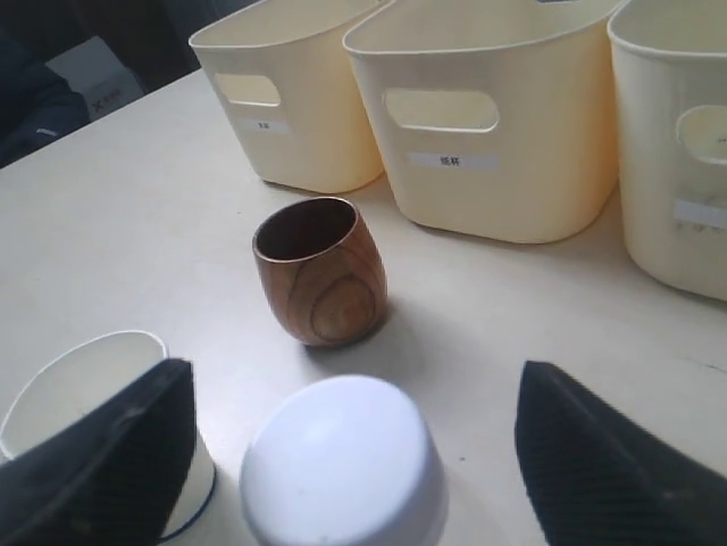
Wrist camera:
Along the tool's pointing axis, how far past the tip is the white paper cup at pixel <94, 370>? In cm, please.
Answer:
14.5
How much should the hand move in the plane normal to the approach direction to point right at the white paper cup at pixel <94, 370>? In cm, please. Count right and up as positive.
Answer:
(-13.2, -8.4)
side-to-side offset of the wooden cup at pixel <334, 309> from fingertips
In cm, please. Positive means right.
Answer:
-1.3
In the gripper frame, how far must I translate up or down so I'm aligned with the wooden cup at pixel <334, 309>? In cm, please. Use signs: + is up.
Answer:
-7.2
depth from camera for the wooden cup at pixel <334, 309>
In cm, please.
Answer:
31.8
